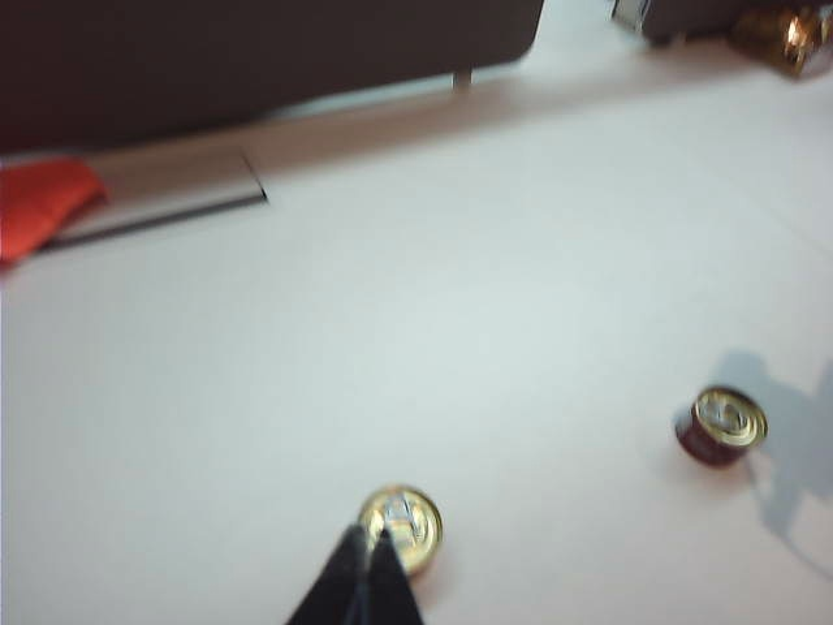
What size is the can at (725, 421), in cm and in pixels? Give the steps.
Physical size ≈ 6.3 cm
Edge pixels: (692, 455), (750, 397)
Size in pixels = √((750 - 692)² + (455 - 397)²) = 82 px
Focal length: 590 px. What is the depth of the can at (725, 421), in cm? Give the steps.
Depth = focal length × physical size / size in pixels = 590 × 6.3 / 82 = 45.3 cm
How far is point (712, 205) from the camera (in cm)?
68.7
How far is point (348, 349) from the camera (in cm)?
50.2
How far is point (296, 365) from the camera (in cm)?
48.7
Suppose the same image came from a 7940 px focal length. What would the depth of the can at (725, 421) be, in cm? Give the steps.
Depth = focal length × physical size / size in pixels = 7940 × 6.3 / 82 = 610.0 cm
